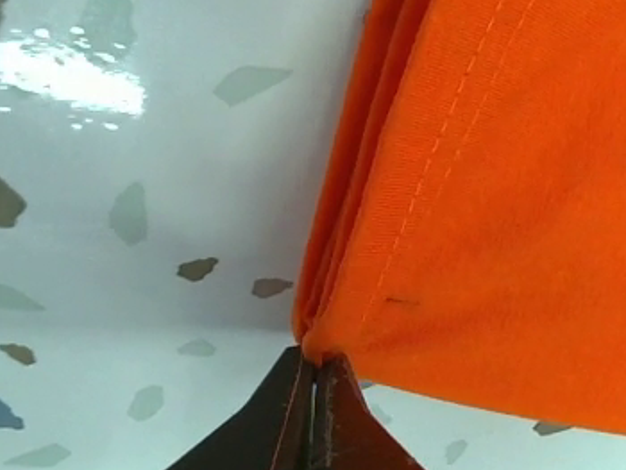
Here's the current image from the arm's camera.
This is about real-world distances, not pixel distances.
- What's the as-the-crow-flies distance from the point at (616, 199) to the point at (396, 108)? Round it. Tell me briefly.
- Just about 5 cm.
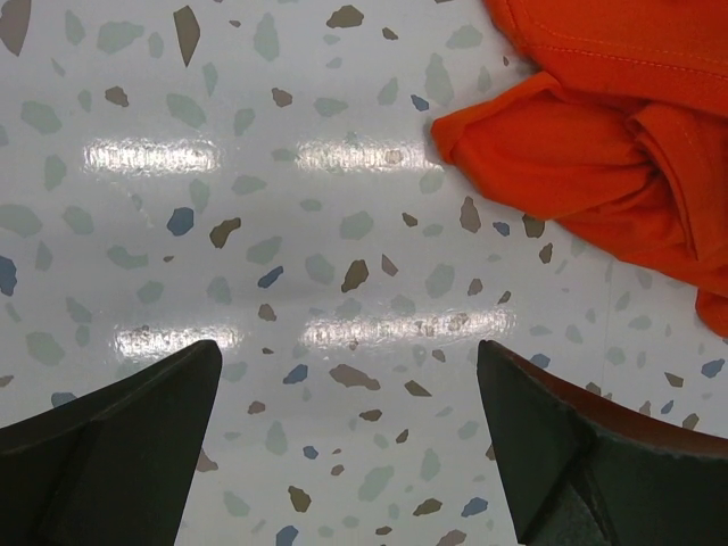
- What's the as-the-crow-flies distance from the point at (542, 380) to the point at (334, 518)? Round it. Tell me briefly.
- Just about 22 cm.
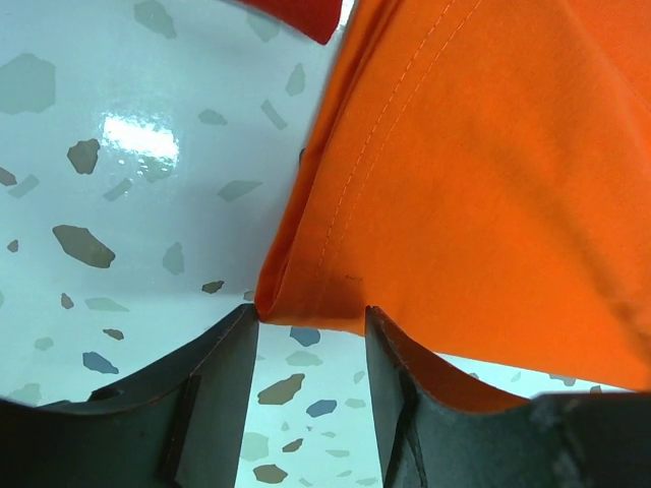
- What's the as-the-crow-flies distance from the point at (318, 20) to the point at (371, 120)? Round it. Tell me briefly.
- Just about 4 cm.
